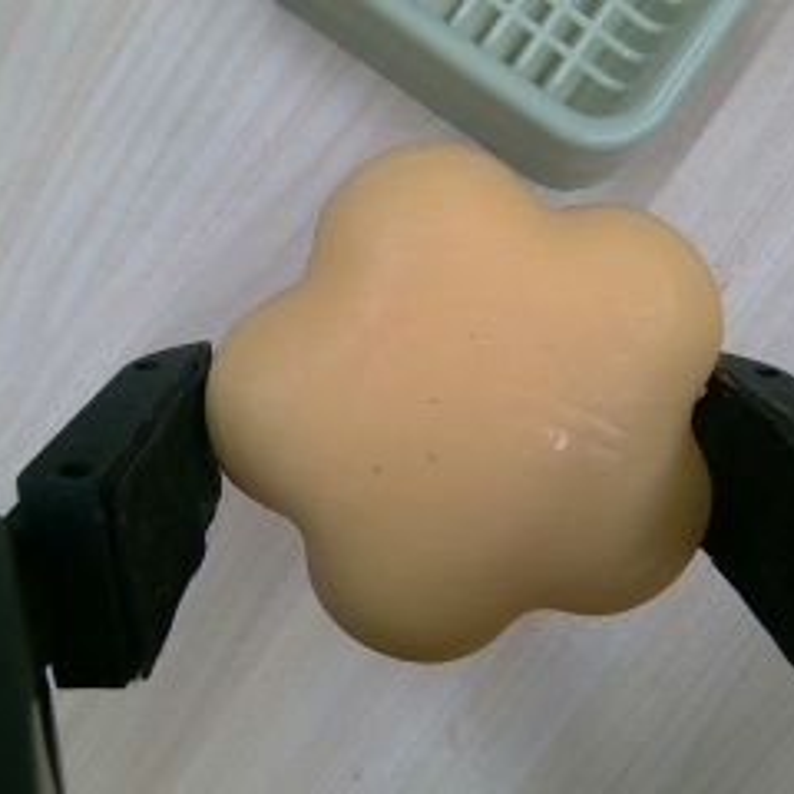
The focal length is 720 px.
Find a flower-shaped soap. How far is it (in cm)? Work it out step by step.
Position in the image: (454, 388)
Edges: (332, 611), (637, 211)
Span in pixels = sqrt((637 - 332)**2 + (611 - 211)**2) = 503 px
Actual span ~ 5.6 cm
Distance = focal length * actual span / span in pixels = 720 * 5.6 / 503 = 8.0 cm
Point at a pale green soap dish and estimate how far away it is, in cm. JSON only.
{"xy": [557, 77], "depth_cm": 18.4}
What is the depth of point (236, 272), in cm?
19.9
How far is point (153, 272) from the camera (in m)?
0.199
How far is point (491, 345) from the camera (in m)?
0.074
